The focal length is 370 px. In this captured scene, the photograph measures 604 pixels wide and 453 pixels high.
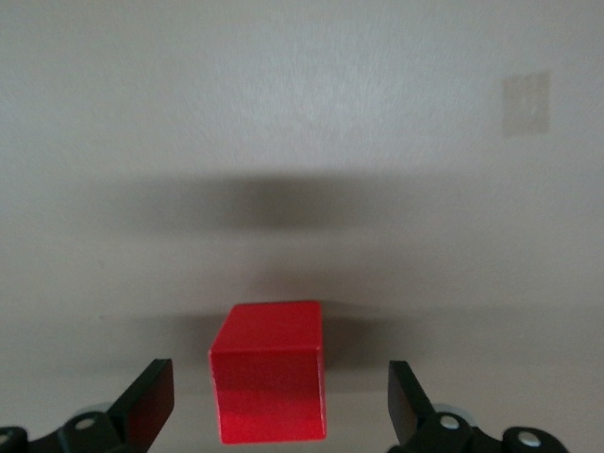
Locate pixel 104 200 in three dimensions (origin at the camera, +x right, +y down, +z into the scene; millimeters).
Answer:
(-109, -16, 197)

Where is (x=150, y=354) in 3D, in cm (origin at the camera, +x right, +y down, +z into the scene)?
(-9.2, 7.4, 21.7)

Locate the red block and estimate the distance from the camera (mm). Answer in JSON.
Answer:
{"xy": [269, 372], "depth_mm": 164}

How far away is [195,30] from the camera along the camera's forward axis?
0.178 m

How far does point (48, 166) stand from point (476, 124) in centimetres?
22.5

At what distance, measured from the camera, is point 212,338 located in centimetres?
21.4

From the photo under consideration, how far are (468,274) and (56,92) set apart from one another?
0.239 metres

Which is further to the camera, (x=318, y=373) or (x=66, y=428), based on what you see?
(x=318, y=373)

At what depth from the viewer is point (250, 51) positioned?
0.590 ft

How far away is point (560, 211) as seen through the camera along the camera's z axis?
0.640 ft

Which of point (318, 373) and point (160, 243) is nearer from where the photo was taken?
point (318, 373)

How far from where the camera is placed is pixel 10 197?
197mm

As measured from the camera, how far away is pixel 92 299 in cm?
21.0

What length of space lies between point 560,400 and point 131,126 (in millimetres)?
292

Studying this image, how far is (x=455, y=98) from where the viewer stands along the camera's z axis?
183 mm

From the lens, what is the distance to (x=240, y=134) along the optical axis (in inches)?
7.43

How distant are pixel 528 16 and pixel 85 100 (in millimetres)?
224

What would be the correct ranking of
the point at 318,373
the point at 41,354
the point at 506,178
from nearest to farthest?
1. the point at 318,373
2. the point at 506,178
3. the point at 41,354
